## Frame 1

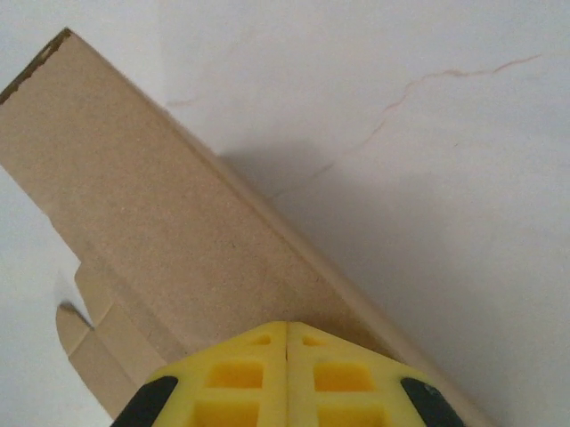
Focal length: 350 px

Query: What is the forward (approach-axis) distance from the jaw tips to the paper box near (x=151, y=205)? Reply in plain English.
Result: About 2.9 cm.
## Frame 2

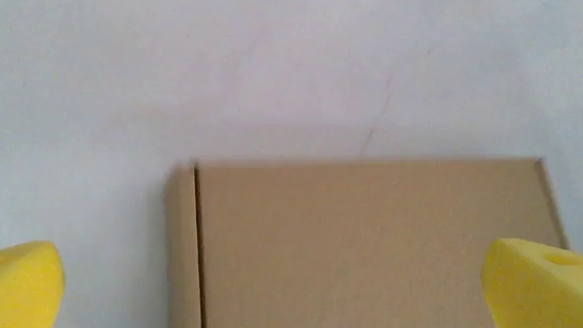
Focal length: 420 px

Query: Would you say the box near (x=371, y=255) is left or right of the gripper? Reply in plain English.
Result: I'd say right.
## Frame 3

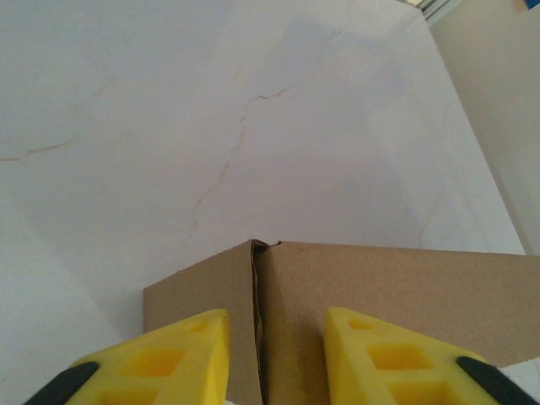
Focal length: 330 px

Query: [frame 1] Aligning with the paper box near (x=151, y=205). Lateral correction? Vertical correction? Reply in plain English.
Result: I'd say 4.3 cm left and 2.6 cm up.
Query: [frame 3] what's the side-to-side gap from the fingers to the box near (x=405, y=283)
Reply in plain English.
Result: Close to 5.1 cm right.
